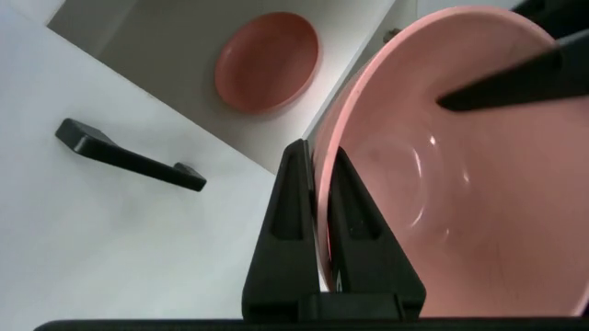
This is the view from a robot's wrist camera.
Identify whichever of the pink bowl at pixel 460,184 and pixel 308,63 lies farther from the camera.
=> pixel 308,63
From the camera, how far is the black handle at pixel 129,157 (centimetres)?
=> approximately 18.2 centimetres
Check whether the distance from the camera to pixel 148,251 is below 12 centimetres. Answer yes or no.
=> no
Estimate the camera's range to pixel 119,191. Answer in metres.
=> approximately 0.209 metres
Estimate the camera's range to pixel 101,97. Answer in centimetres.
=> approximately 17.4 centimetres
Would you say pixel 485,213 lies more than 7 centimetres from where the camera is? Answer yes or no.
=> yes
